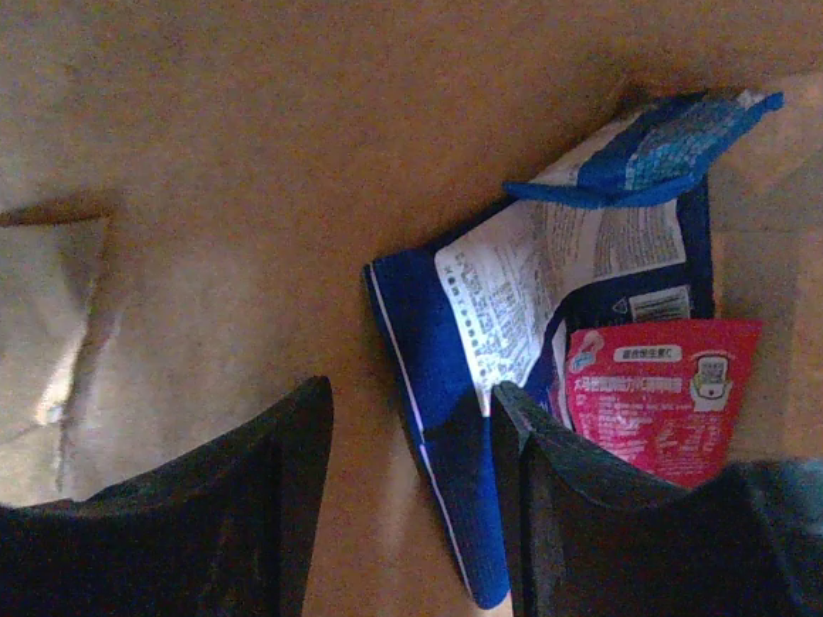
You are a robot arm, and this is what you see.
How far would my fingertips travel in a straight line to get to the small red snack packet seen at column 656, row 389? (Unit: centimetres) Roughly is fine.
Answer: 15
